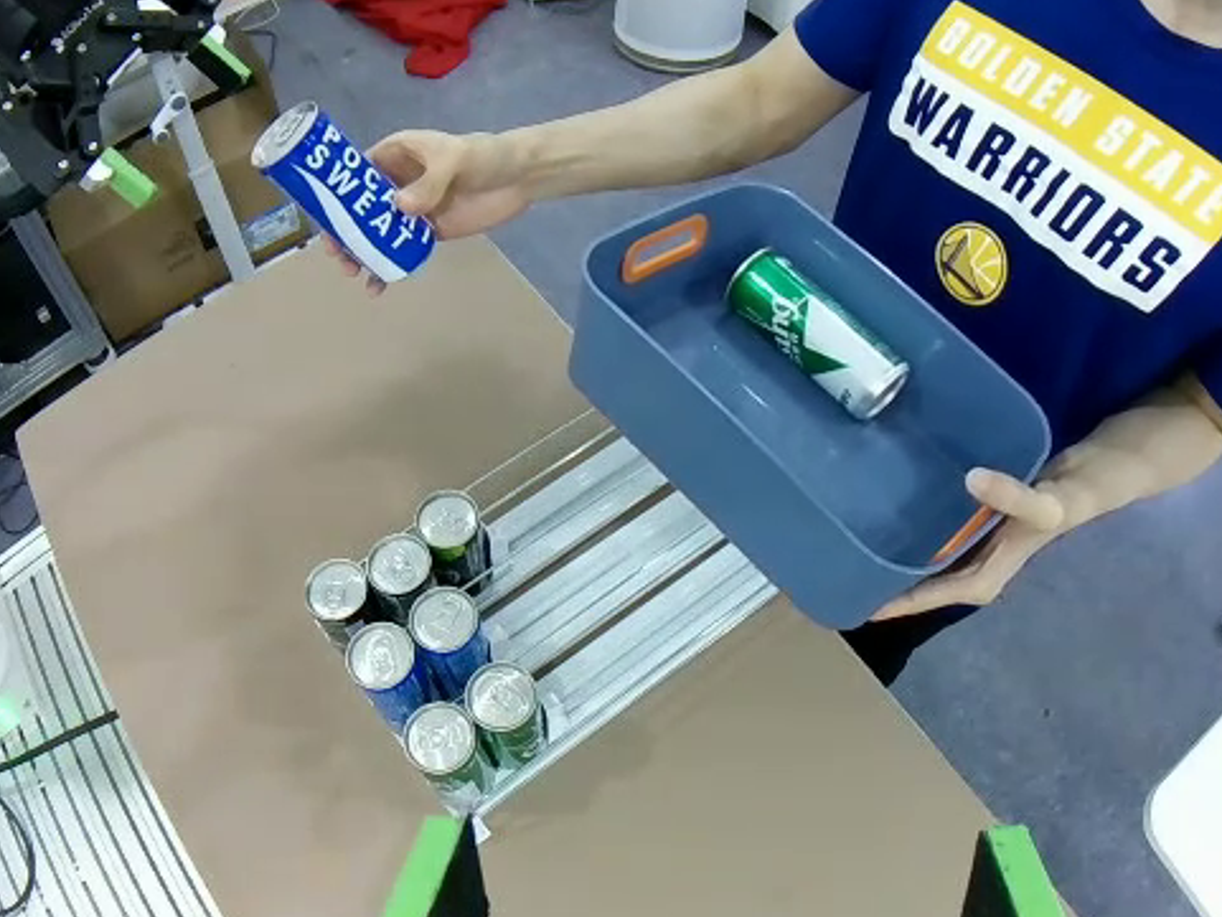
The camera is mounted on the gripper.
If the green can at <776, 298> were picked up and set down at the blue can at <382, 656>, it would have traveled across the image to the left.
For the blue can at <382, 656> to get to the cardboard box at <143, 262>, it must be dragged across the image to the left.
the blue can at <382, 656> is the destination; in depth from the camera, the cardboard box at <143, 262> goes closer
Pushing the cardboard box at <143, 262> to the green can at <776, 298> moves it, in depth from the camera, closer
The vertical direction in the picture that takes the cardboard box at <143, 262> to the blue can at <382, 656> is down.
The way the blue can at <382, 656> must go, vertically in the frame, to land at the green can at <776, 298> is up.
